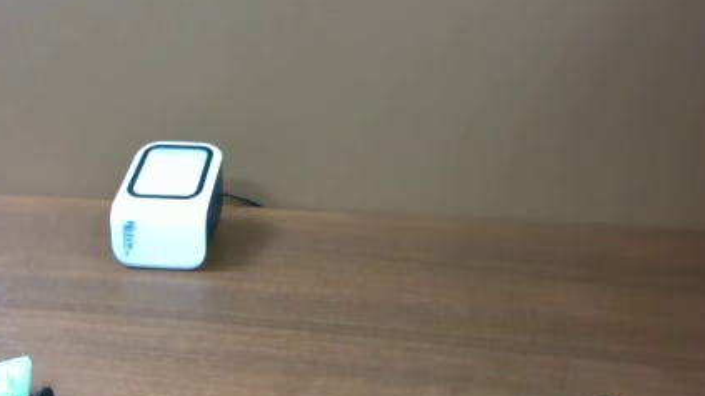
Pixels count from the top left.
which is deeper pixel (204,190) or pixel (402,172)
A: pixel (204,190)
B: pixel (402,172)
B
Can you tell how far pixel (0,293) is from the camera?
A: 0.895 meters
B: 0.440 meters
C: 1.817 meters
B
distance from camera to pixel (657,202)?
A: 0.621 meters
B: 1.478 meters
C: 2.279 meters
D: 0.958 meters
A
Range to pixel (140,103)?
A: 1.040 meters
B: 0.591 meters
B
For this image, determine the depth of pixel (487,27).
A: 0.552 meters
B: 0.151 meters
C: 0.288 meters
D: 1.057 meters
A
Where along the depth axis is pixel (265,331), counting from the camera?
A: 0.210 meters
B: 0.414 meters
B
